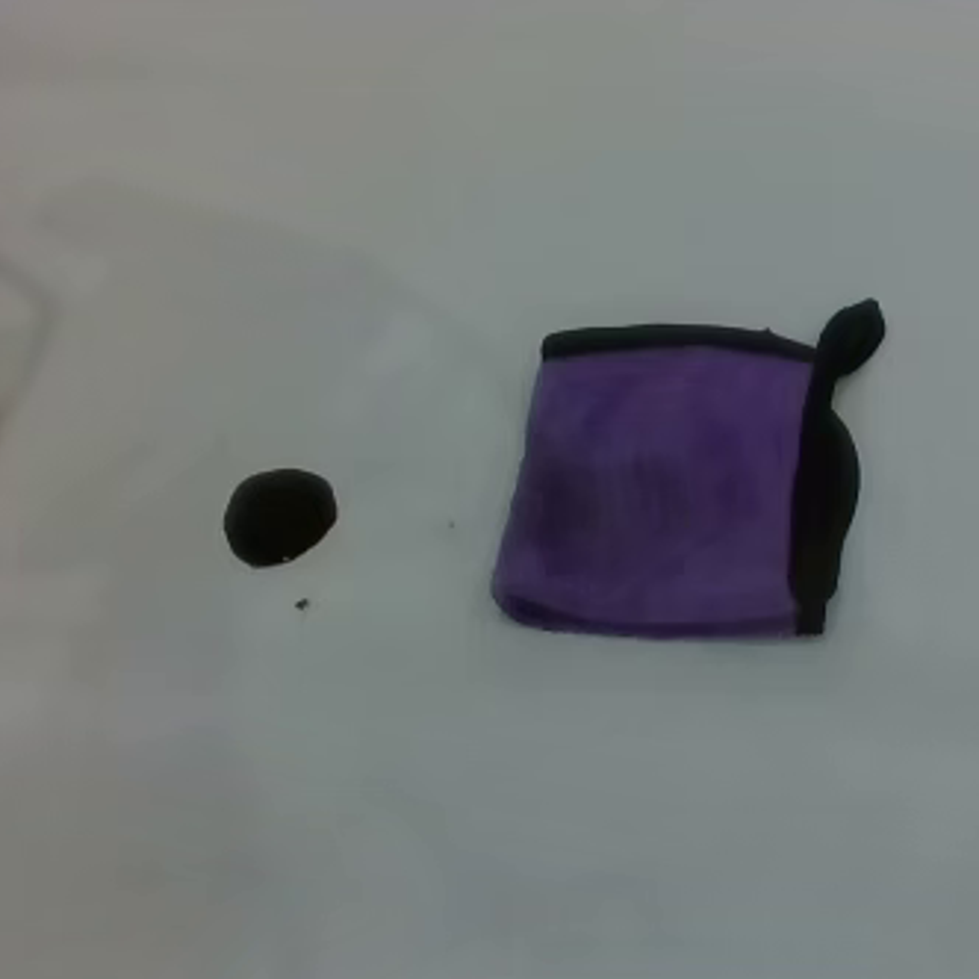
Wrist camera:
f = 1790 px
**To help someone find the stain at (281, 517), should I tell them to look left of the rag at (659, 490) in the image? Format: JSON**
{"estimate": "yes"}

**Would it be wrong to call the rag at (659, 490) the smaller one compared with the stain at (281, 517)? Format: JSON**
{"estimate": "yes"}

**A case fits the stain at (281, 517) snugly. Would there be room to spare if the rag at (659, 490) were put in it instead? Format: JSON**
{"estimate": "no"}

